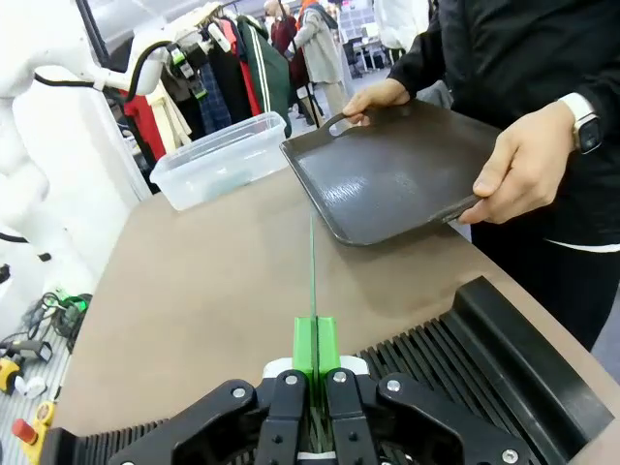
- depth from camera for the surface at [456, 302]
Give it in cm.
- 29.6 cm
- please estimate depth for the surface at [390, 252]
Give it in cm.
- 42.4 cm
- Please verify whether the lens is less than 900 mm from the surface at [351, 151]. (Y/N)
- Y
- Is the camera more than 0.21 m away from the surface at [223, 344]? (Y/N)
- Y
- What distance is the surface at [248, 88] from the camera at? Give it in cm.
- 167.5 cm
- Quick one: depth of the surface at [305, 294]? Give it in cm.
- 40.6 cm
